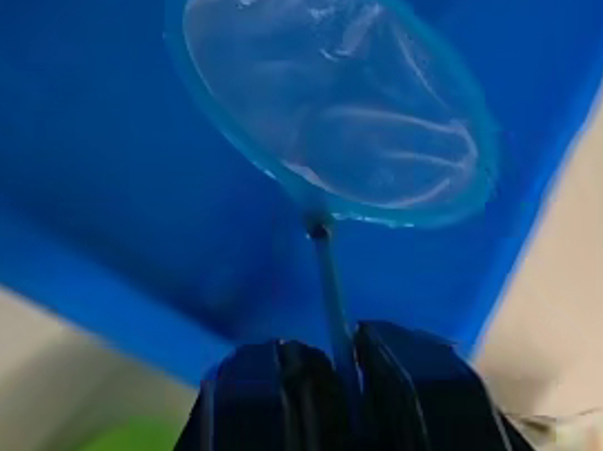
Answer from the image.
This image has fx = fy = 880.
The camera sees the spot at (535, 407) at a depth of 18.1 inches.
Relative to the spot at (208, 414), the spot at (83, 434) is further back by 6.9 inches.
Looking at the spot at (241, 365) and the spot at (12, 387), the one further back is the spot at (12, 387).
The estimated depth of the spot at (486, 427) from the camera is 2.7 inches.
distance from the spot at (535, 407) to the spot at (486, 427) is roughly 16.4 inches
